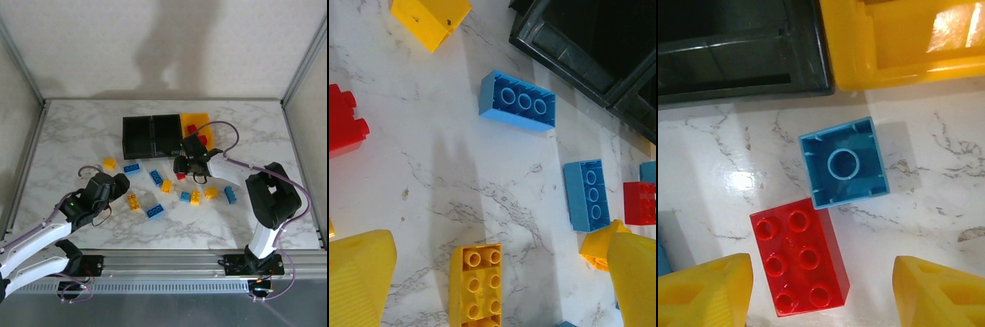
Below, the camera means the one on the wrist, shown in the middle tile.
Question: how far away is the yellow brick at pixel [475, 283] from the camera in this shot
Report lengths in mm.
Answer: 174 millimeters or so.

Question: Estimate the distance between the camera and point [608, 101]. Report lengths in mm.
Answer: Looks like 253 millimeters.

Question: Which of point [542, 141] and point [633, 141] is the camera farther from?
Answer: point [633, 141]

Question: Please tell me the depth of point [406, 118] as seen from the camera. Report lengths in mm.
Answer: 185 millimeters, roughly.

Question: Quick one: depth of point [569, 225]? Report lengths in mm.
Answer: Somewhere near 252 millimeters.

Question: Estimate how far from the lens point [478, 66] is. Report lengths in mm.
Answer: Looks like 219 millimeters.

